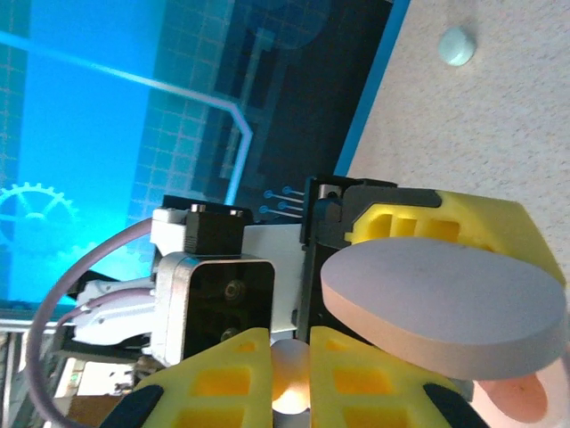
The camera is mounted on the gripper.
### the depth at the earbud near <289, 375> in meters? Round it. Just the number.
0.08

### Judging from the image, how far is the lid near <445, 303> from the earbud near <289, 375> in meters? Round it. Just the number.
0.04

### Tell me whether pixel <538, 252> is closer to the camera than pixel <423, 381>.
nope

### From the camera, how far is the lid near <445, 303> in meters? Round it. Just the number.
0.06

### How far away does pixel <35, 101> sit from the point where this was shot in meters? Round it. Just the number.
0.59

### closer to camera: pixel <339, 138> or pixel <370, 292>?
pixel <370, 292>

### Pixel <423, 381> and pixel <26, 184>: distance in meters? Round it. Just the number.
0.77

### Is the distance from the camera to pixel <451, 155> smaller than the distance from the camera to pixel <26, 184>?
yep

